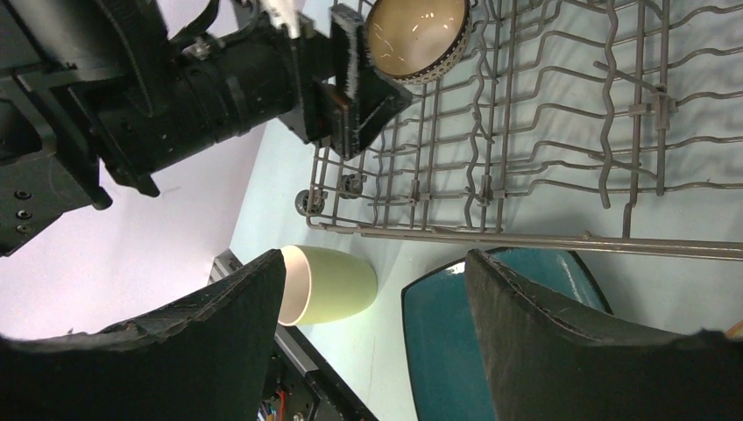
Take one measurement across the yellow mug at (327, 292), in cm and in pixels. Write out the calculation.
True span ≈ 7.6 cm
Opposite edges: (327, 323), (329, 249)
Span in pixels = √((329 - 327)² + (323 - 249)²) = 74 px
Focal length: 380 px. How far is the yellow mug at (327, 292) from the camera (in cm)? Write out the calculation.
Depth = focal length · true span / span in pixels = 380 · 7.6 / 74 = 39.0 cm
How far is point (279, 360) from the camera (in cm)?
53.0
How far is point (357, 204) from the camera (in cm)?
48.1
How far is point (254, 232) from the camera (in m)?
0.666
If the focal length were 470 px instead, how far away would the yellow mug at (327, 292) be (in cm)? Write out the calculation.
Depth = focal length · true span / span in pixels = 470 · 7.6 / 74 = 48.3 cm
